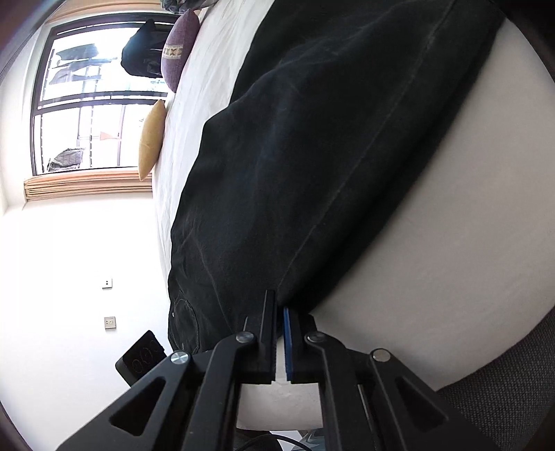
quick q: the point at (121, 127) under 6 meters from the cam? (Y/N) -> Y
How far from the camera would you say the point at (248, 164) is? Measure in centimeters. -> 14.9 centimeters
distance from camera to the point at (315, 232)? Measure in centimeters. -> 10.4 centimeters
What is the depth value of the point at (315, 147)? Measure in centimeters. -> 9.9 centimeters
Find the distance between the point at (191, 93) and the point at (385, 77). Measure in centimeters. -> 49.8 centimeters
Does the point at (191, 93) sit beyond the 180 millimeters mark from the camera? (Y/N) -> Y
